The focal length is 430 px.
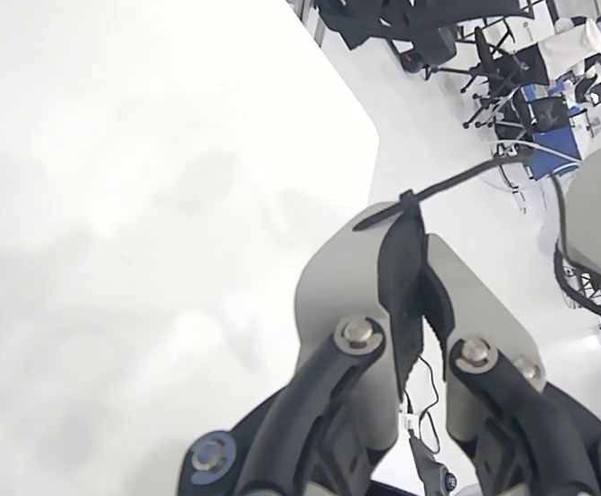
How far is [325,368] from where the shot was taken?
0.286 feet

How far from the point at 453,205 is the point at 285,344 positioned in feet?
9.61

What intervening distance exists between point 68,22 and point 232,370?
26.1 centimetres

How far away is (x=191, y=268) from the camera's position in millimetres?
341

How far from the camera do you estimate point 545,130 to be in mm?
3877

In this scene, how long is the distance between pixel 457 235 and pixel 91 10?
290.4 cm

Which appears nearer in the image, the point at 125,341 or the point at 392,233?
the point at 392,233

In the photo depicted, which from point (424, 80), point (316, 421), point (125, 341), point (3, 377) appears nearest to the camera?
point (316, 421)

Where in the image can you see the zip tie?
(455, 182)

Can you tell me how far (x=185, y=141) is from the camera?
0.37 meters

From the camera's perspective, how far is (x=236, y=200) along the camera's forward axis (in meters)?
0.39

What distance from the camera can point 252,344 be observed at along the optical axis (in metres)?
0.36

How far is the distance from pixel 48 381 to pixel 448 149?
3398 millimetres

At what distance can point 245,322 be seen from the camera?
1.186ft

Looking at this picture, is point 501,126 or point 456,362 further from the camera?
point 501,126

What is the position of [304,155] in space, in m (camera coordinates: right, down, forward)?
(0.004, -0.101, 0.485)

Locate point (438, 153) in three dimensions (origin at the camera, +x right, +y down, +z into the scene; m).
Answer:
(1.009, -0.711, 3.104)

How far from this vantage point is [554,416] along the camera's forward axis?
0.07 metres
